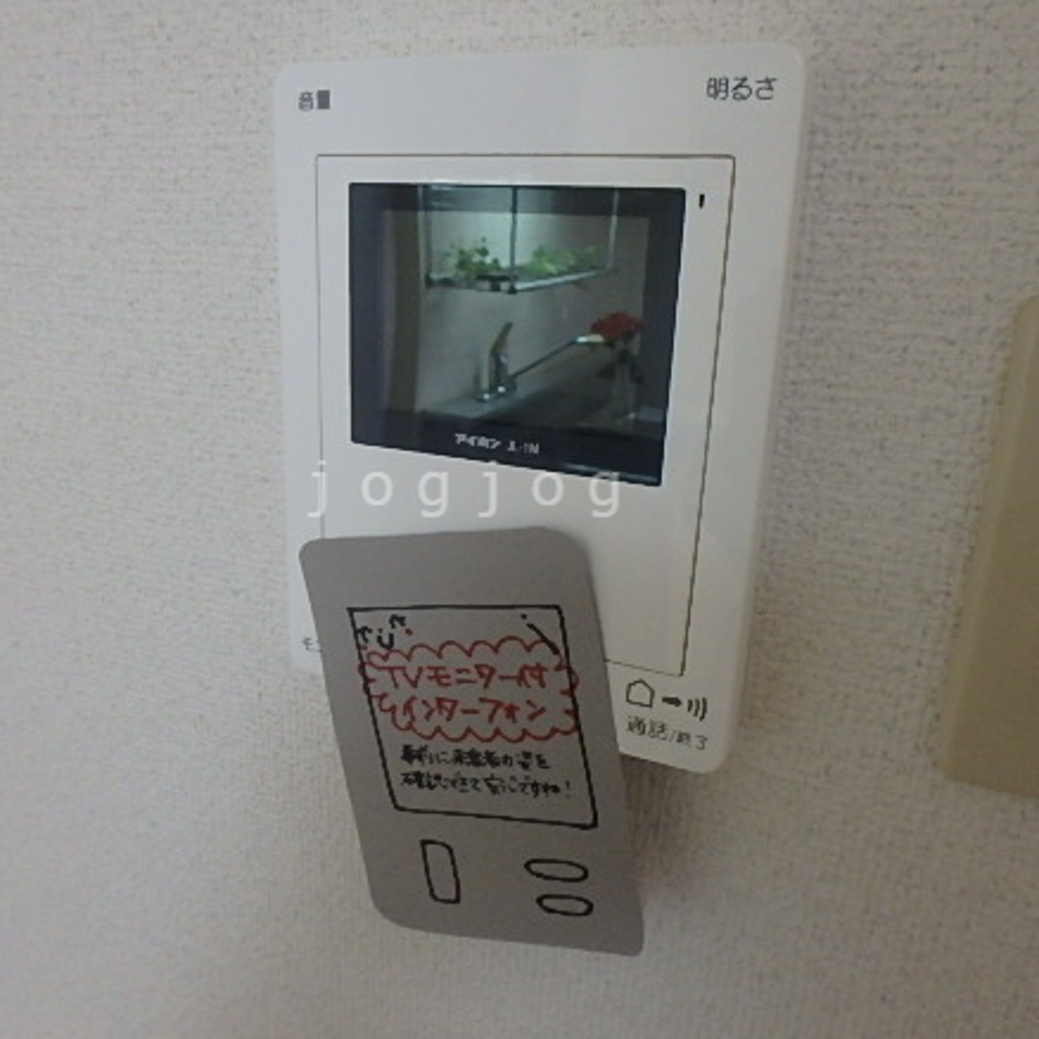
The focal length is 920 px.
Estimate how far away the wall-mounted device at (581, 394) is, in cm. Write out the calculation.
Opposite edges: (669, 46), (674, 769)
Real span ~ 19.4 cm
Apparent span = sqrt((674 - 669)**2 + (769 - 46)**2) = 723 px
Depth = focal length * real span / apparent span = 920 * 19.4 / 723 = 24.7 cm
